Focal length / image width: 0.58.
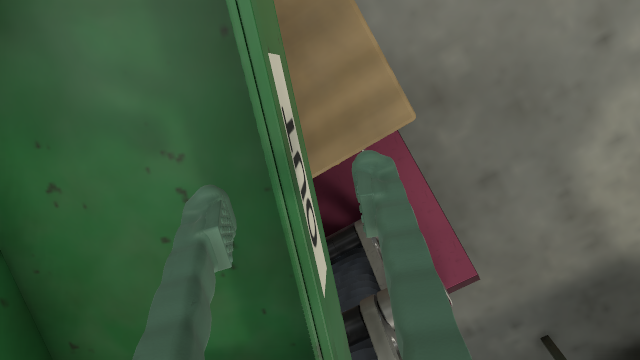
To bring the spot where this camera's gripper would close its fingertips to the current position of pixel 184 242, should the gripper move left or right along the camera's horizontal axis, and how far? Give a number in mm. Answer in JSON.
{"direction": "left", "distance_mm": 35}

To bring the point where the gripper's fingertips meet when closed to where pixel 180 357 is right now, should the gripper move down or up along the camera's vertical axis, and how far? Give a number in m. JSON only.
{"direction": "down", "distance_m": 0.032}

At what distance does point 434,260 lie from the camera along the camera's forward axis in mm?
1073

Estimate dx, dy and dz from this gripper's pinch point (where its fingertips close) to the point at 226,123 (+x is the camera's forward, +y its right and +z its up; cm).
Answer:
(7.0, -4.8, 4.3)

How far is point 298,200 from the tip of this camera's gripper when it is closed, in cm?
1.7

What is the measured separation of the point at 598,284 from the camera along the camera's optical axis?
1.29 meters

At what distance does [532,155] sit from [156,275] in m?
1.20

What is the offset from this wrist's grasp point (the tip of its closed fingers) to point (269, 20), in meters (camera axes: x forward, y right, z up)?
(0.023, -0.014, 0.089)

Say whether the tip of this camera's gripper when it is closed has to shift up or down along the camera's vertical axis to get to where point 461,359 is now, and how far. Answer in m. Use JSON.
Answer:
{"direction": "down", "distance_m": 0.025}

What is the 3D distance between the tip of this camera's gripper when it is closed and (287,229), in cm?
2.1

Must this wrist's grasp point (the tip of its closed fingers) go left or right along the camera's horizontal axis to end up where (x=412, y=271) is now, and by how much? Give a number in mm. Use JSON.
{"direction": "right", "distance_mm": 35}

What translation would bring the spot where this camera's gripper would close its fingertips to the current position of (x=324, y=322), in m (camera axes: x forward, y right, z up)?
(-0.003, 0.014, -0.057)

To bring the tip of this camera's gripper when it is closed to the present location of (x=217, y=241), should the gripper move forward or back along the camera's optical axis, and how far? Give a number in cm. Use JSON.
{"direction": "back", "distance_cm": 3.5}

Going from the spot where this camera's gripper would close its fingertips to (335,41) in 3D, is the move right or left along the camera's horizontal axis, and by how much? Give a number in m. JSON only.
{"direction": "right", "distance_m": 0.025}

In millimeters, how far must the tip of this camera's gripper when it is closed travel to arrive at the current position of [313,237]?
44

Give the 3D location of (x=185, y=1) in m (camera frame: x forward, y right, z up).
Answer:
(0.224, -0.079, 0.105)

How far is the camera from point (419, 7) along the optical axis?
1.08 metres

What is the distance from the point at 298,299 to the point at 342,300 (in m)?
0.46

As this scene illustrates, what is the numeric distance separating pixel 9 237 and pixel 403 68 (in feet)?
3.41

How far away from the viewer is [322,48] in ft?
1.04
